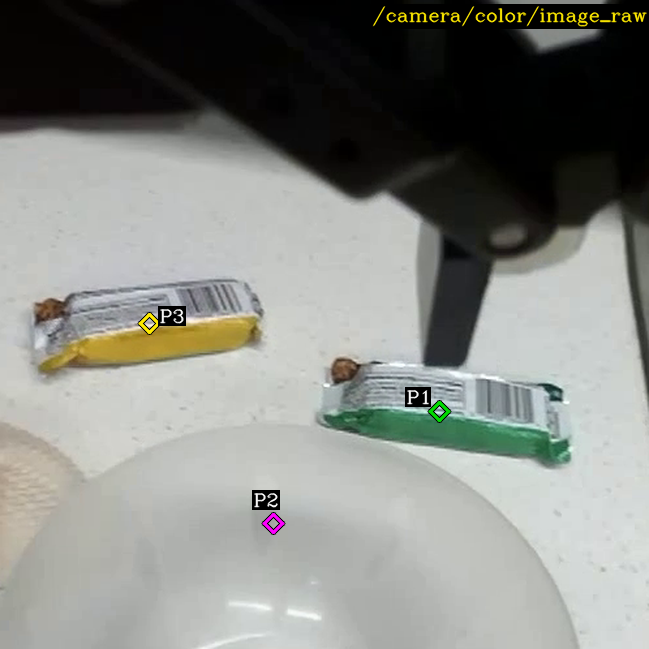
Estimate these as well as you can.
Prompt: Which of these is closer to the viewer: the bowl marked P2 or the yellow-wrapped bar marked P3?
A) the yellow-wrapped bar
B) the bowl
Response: B)

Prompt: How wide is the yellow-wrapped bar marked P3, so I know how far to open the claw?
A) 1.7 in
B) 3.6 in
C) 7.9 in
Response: A)

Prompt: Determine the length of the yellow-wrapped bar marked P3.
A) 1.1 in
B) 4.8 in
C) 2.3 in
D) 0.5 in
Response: B)

